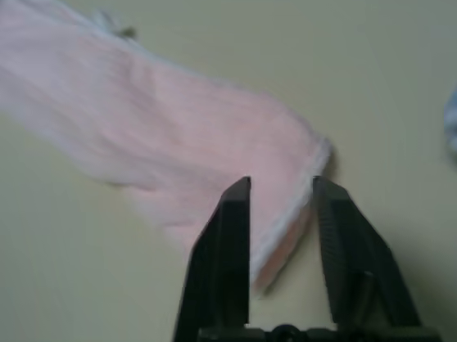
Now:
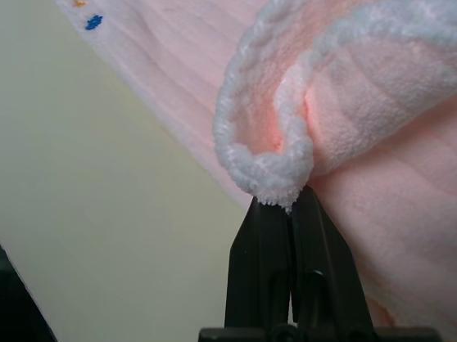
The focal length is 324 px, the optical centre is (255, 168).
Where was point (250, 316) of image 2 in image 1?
on the gripper
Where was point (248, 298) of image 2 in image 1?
on the gripper
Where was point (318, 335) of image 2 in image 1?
on the gripper
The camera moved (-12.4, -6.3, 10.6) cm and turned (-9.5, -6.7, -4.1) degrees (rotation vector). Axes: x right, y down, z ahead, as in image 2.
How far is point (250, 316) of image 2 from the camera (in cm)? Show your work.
Match in image 1: it moves with the camera, so can't triangulate
Depth by eye: about 7.7 cm
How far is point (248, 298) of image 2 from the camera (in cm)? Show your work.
Match in image 1: it moves with the camera, so can't triangulate
Depth by eye: about 8.0 cm
